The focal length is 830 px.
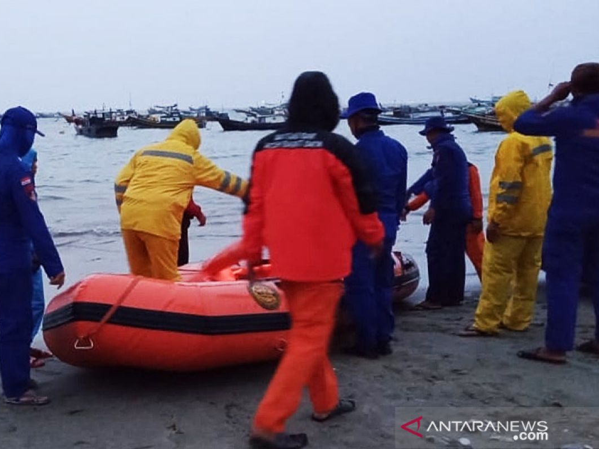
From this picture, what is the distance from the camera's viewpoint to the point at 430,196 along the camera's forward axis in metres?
7.06

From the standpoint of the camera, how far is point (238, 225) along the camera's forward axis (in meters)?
15.3

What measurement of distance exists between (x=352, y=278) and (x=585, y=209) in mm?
1439

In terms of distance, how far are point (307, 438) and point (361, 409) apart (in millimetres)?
475

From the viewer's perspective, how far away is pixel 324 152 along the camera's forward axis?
353 centimetres

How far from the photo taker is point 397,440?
371 cm

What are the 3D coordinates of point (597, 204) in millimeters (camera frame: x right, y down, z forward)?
(1709, -118, 4752)

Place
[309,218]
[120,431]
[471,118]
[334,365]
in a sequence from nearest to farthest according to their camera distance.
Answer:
[309,218] < [120,431] < [334,365] < [471,118]

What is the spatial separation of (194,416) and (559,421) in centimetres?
182

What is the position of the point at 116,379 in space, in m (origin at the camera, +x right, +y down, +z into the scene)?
(-1.12, 0.94, 5.04)

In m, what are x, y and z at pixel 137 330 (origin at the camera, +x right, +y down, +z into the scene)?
(-0.88, 0.58, 4.50)

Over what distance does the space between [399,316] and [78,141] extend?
55.5 metres

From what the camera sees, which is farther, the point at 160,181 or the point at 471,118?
the point at 471,118

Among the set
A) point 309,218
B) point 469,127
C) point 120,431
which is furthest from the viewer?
point 469,127

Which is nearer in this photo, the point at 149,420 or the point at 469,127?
the point at 149,420

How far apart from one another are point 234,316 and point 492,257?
198 cm

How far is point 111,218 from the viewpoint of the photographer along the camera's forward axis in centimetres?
1675

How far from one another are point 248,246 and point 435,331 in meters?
2.75

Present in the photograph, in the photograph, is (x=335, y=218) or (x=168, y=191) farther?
(x=168, y=191)

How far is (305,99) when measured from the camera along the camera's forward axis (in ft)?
12.0

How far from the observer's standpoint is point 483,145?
143 feet

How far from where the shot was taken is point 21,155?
4.57 m

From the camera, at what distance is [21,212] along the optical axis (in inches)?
172
